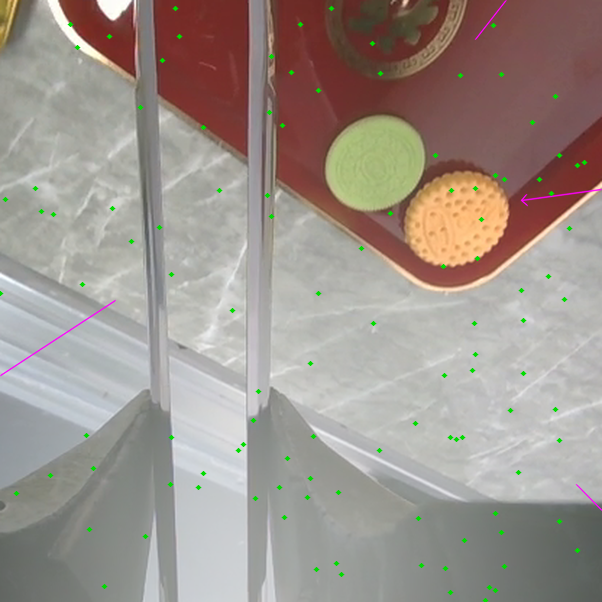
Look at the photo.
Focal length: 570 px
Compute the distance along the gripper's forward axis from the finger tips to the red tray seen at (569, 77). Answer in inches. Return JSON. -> {"estimate_in": 6.1}
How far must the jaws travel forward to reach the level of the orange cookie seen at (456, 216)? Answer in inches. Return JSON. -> {"estimate_in": 5.3}
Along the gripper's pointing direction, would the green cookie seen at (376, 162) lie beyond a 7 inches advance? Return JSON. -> {"estimate": false}
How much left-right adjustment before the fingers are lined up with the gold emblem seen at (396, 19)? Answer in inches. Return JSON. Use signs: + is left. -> {"left_in": -2.7}
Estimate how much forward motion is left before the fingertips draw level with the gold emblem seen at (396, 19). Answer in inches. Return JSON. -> {"estimate_in": 6.4}
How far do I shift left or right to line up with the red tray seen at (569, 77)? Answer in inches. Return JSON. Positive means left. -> {"left_in": -5.8}
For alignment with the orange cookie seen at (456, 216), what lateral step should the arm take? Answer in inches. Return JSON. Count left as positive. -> {"left_in": -4.3}
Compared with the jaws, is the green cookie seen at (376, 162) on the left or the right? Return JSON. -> {"estimate": "right"}
